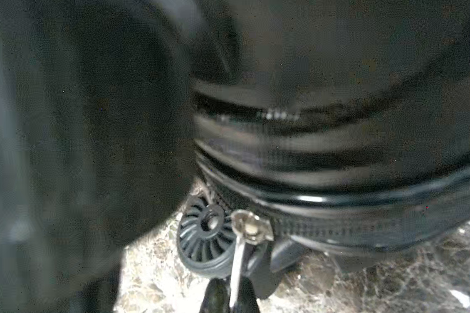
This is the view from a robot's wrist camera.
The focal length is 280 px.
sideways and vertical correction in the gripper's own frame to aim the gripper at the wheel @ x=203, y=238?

1.4 cm to the left, then 4.4 cm down

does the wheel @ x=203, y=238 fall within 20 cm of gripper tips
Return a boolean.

true

